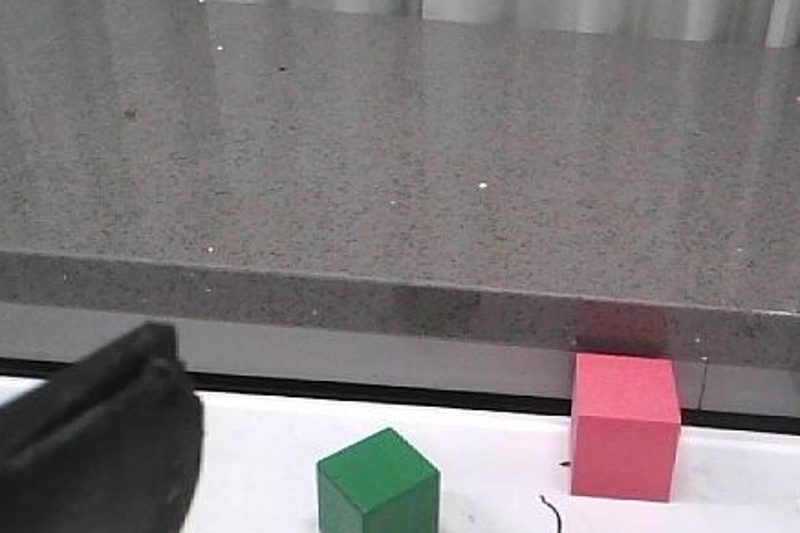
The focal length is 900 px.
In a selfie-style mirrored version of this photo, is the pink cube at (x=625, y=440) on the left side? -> yes
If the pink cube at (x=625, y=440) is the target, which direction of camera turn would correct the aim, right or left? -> right
